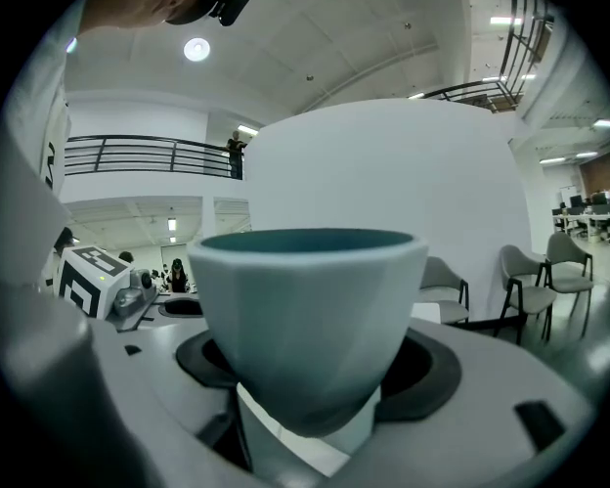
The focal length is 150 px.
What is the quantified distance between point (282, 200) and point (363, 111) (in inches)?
65.49

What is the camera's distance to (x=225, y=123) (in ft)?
12.392

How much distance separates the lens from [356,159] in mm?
1418

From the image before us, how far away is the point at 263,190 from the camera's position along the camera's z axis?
2.636 meters

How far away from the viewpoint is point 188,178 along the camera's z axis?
2249 mm

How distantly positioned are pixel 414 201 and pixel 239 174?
3.578 meters

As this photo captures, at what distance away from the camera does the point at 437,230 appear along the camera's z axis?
3.300 ft

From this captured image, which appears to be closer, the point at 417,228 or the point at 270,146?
the point at 417,228

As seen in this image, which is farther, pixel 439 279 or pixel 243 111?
pixel 243 111

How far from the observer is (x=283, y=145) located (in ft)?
7.125

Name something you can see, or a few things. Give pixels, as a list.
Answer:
- pale cup [308,309]

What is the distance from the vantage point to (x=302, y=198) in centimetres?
200.4

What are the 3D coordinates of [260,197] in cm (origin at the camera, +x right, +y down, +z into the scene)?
(-86.4, -90.7, 272.3)

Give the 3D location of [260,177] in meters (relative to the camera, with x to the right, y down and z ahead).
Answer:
(-0.875, -1.297, 2.680)

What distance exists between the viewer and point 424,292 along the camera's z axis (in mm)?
1093

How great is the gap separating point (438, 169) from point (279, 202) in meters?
2.135

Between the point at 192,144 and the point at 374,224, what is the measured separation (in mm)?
3894

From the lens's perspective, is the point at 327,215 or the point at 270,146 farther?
the point at 270,146
